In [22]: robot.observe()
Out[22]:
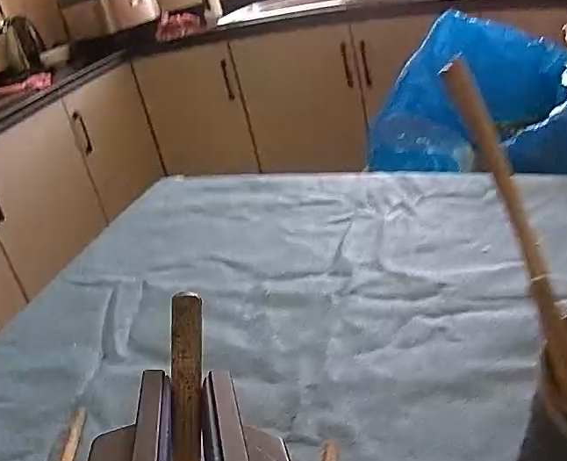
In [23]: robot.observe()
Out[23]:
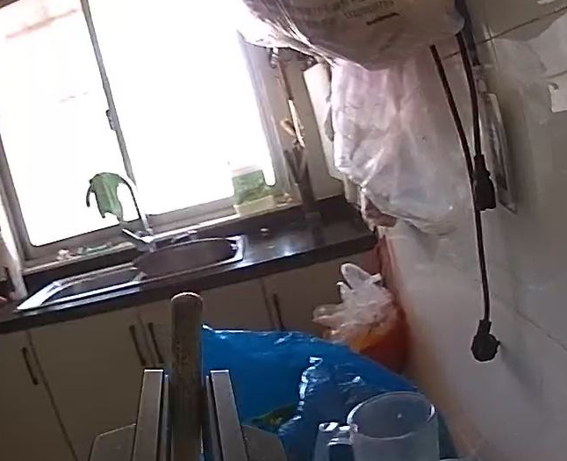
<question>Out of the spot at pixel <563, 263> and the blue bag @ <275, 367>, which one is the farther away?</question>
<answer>Given the spot at pixel <563, 263> and the blue bag @ <275, 367>, the farther one from the lens is the blue bag @ <275, 367>.</answer>
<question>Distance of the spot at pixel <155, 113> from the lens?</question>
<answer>The estimated depth of the spot at pixel <155, 113> from the camera is 203.8 cm.</answer>
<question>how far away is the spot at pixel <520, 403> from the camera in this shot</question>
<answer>In camera coordinates, the spot at pixel <520, 403> has a depth of 60.5 cm.</answer>
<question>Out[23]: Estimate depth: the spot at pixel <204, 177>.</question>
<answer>Along the camera's viewing axis, the spot at pixel <204, 177> is 208.1 cm out.</answer>
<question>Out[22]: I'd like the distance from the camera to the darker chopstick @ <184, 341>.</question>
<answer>The scene depth at the darker chopstick @ <184, 341> is 11.9 cm.</answer>
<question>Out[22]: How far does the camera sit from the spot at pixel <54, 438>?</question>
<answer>The distance from the camera to the spot at pixel <54, 438> comes out to 33.1 cm.</answer>
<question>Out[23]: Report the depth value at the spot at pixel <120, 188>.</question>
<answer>The image puts the spot at pixel <120, 188> at a depth of 184.9 cm.</answer>
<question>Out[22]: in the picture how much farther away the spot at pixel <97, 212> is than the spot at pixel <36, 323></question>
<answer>Relative to the camera, the spot at pixel <97, 212> is deeper than the spot at pixel <36, 323> by 104.8 cm.</answer>
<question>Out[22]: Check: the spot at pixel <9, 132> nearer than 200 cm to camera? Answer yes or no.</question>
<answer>yes</answer>
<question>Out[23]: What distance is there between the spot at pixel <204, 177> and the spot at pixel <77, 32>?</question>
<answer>In the real scene, the spot at pixel <204, 177> and the spot at pixel <77, 32> are separated by 80.1 cm, point to point.</answer>
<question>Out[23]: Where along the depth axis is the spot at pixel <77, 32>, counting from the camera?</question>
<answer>Relative to the camera, the spot at pixel <77, 32> sits at a depth of 197.7 cm.</answer>
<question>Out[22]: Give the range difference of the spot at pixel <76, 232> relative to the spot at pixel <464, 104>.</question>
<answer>Along the viewing axis, the spot at pixel <76, 232> lies beyond the spot at pixel <464, 104> by 122.0 cm.</answer>
